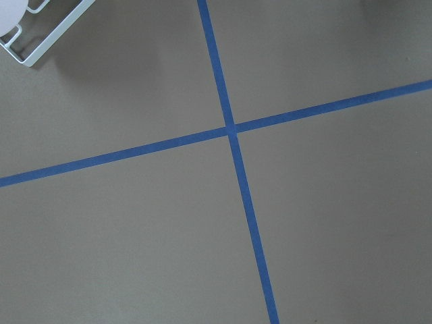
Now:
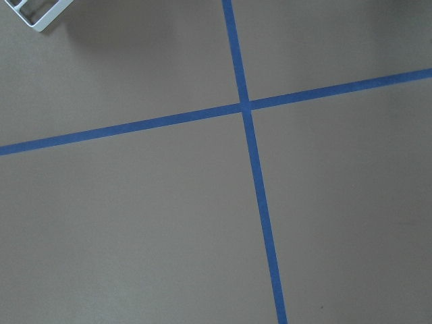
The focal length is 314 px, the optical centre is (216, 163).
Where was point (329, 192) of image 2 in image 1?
[316, 208]
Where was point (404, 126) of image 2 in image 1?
[385, 142]
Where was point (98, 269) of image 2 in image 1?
[96, 294]
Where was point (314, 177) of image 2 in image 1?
[301, 195]
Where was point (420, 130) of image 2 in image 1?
[400, 145]
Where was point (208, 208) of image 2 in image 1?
[200, 230]
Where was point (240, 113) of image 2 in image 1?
[226, 136]
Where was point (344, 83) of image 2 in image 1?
[325, 103]
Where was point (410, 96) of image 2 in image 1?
[389, 113]
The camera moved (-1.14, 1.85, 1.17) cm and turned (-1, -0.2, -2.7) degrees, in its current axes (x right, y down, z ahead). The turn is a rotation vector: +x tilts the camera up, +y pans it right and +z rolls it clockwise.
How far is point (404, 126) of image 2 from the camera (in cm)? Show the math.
In image 1: (385, 142)
Lens distortion: small
Without the rotation = (385, 142) rotated by (1, 0.2, 2.7) degrees = (388, 144)
Shift in y = 144 − 126 = 18 px
Pixels from centre = 144 − 163 = -19 px
Depth = (focal length × move down − pixels from centre × move ahead) / shift = (314 × 1.85 − (-19) × 1.17) / 18 = (580.9 − (-22.23)) / 18 = 603.13 / 18 = 33.5 cm
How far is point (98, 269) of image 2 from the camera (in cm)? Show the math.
In image 1: (96, 294)
Lens distortion: small
Without the rotation = (96, 294) rotated by (1, 0.2, 2.7) degrees = (92, 282)
Shift in y = 282 − 269 = 13 px
Pixels from centre = 282 − 163 = 119 px
Depth = (focal length × move down − pixels from centre × move ahead) / shift = (314 × 1.85 − 119 × 1.17) / 13 = (580.9 − 139.23) / 13 = 441.67 / 13 = 34.0 cm
